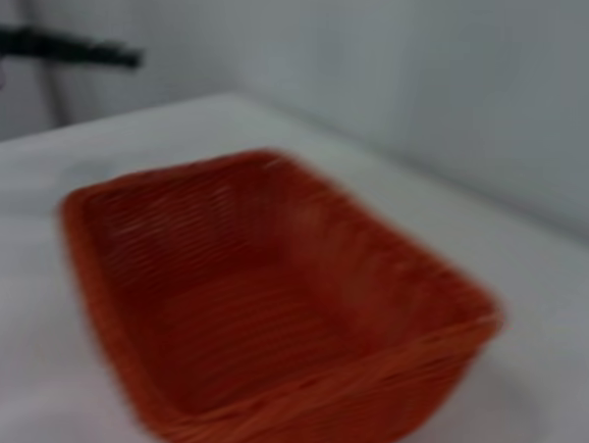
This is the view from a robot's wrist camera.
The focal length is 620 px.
Operator: How much extra distance from the camera does the pale wall at (432, 89) have compared with the spot at (113, 402) (inches)?
Robot: 9.5 inches
Operator: Is it the spot at (461, 277) or the dark bar at (61, 46) that's closer to the camera?
Robot: The spot at (461, 277)
Operator: Based on this photo, what's the distance between the spot at (113, 402) and the basket at (228, 313) (inches)?
Robot: 4.3 inches
Operator: I want to know how far the basket at (228, 313) is from the camera. In inches, please.
Robot: 19.2 inches
Operator: Check whether the distance from the camera to the spot at (486, 49) is below 10 inches. (yes/no)
Robot: No
Operator: What depth would a depth sensor at the camera report for the spot at (33, 302) (inches)?
Robot: 20.9 inches
